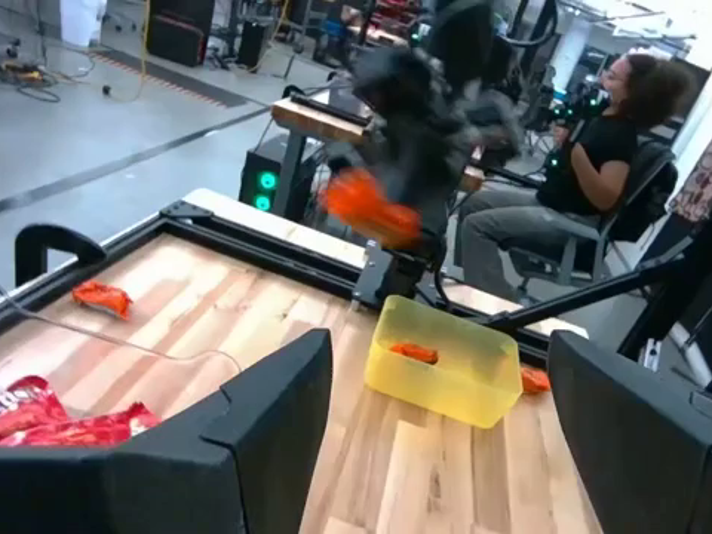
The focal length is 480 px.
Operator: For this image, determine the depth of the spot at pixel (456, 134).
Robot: It's roughly 15.3 inches from the lens.
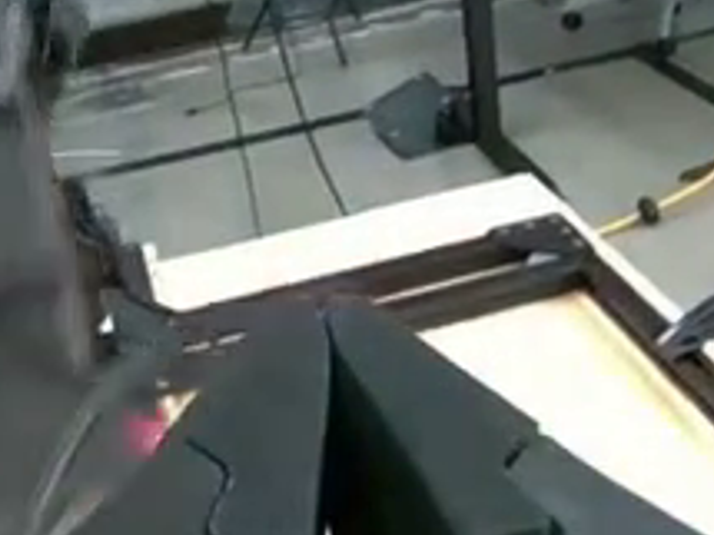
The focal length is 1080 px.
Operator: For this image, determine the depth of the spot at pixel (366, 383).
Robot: It's roughly 3.4 inches from the lens.
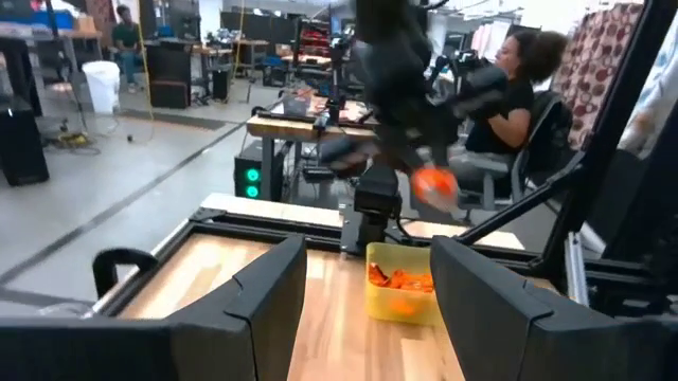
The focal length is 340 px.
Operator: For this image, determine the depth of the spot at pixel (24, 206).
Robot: It's roughly 93.6 inches from the lens.
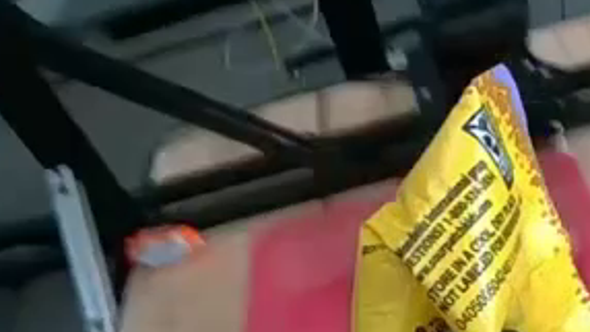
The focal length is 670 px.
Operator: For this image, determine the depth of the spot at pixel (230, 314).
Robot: It's roughly 22.2 inches from the lens.
